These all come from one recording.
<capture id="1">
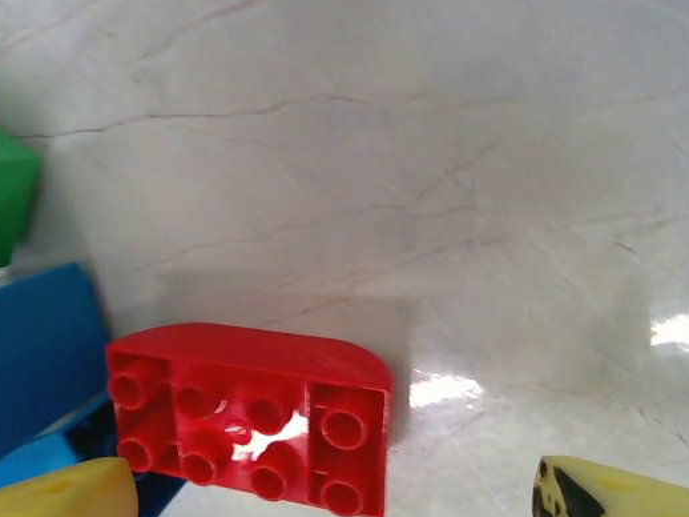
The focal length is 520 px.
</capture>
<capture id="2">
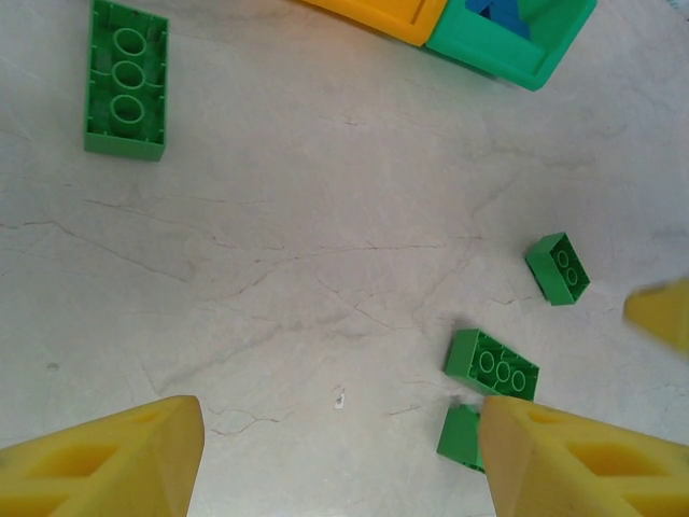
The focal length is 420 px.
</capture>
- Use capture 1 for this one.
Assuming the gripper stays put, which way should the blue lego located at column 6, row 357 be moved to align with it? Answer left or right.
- right
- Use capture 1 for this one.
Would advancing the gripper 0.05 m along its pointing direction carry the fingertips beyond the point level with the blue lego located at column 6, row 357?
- yes
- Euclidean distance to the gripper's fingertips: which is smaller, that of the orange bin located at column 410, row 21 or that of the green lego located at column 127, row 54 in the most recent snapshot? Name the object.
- the green lego
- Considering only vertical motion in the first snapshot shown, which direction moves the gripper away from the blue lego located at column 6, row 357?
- down
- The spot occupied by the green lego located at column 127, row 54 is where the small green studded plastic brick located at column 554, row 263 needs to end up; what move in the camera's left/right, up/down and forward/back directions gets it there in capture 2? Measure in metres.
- 0.253 m left, 0.092 m up, 0.132 m back
